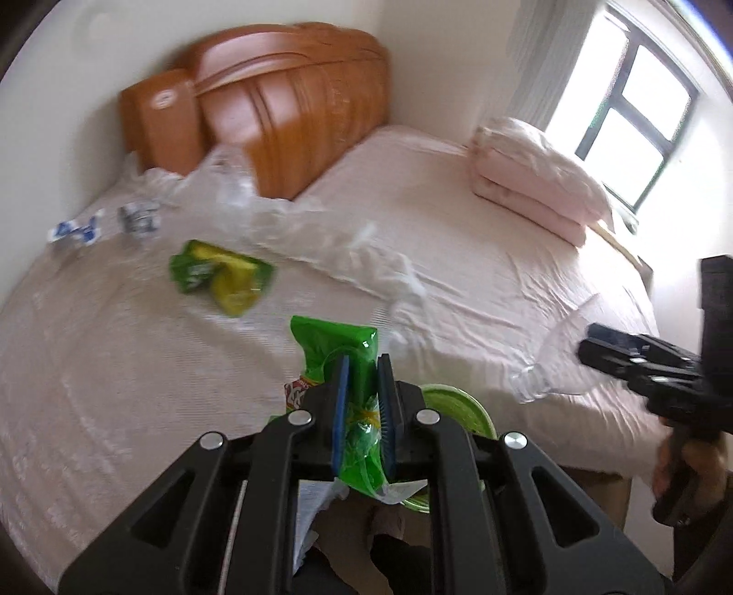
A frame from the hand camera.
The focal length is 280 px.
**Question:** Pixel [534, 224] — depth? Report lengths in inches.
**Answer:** 42.9 inches

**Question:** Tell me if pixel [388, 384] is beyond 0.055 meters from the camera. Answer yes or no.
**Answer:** Yes

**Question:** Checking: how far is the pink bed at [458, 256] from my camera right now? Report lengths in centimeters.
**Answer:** 84.7 centimeters

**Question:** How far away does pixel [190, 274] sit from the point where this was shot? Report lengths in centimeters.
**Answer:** 25.7 centimeters

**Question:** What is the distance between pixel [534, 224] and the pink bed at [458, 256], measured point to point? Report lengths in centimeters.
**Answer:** 58.3 centimeters

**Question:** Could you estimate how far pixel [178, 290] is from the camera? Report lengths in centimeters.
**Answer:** 26.5 centimeters

